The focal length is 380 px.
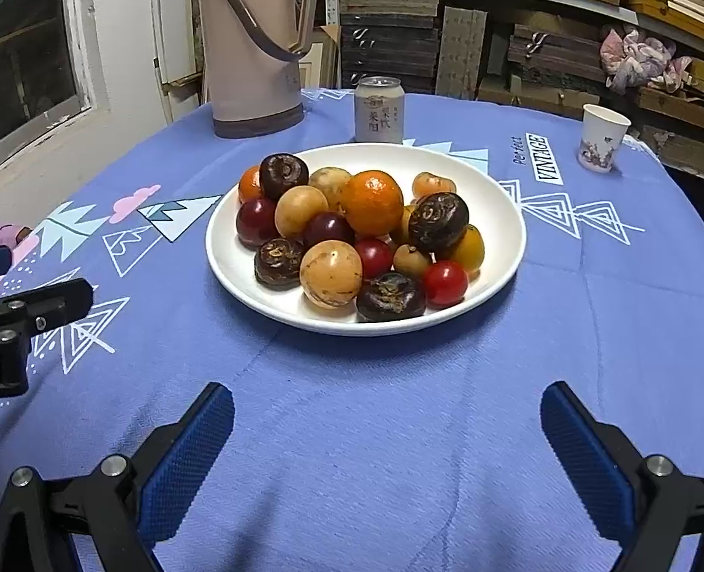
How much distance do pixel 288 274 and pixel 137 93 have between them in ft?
4.95

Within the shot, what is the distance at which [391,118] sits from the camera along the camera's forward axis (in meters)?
0.44

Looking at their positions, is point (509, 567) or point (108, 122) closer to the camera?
point (509, 567)

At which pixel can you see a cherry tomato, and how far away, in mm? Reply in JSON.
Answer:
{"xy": [444, 283], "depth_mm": 233}

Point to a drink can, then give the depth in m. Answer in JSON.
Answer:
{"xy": [380, 110], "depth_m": 0.427}

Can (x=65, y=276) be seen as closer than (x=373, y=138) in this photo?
Yes

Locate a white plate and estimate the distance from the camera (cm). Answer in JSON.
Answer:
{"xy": [490, 209], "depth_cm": 31.3}

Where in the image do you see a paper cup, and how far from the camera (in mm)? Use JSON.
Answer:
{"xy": [604, 139], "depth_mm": 392}

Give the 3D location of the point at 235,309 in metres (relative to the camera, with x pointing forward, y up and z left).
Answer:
(0.270, -0.018, 0.087)

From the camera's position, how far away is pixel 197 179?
0.44 meters

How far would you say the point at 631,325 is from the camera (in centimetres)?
23.1

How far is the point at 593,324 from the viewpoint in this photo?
9.35 inches

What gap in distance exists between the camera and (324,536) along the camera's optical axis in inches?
6.05

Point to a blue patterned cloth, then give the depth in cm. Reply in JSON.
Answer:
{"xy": [607, 320], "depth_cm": 23.8}

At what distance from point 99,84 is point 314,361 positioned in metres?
1.53

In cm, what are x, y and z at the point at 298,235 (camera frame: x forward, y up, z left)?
(28.0, 3.8, 4.1)

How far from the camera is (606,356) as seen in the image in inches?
8.48

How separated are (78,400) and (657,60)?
1.62m

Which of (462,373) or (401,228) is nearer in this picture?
(462,373)

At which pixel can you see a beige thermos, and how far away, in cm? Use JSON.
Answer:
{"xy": [254, 26], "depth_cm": 41.4}

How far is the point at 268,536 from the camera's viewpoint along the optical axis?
15.4 centimetres

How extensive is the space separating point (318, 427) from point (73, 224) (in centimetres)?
41.6

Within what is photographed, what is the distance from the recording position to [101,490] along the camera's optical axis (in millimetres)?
59
